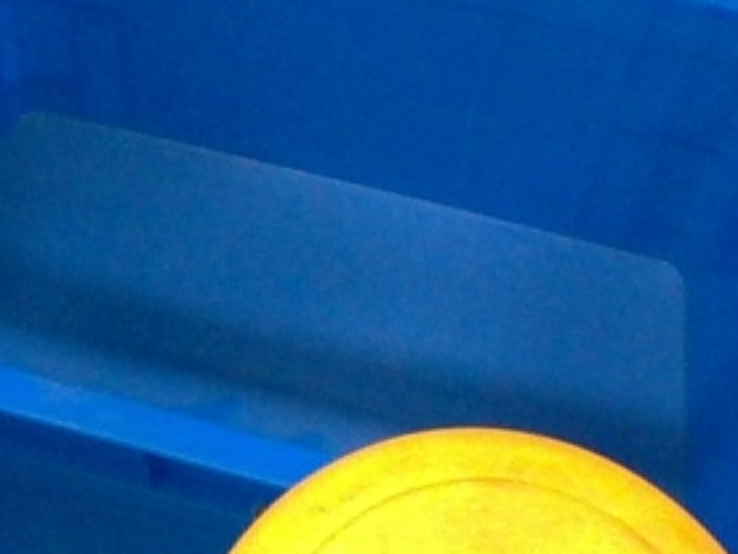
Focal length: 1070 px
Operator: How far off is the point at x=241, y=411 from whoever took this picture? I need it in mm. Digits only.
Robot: 495
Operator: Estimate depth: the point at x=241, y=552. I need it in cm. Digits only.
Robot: 7.3
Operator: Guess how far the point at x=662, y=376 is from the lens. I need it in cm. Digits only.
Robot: 53.6
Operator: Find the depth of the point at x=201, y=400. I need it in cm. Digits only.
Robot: 49.5
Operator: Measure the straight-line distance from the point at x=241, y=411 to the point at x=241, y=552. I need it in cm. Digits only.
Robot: 42.7
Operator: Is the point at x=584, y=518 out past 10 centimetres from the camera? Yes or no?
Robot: No.
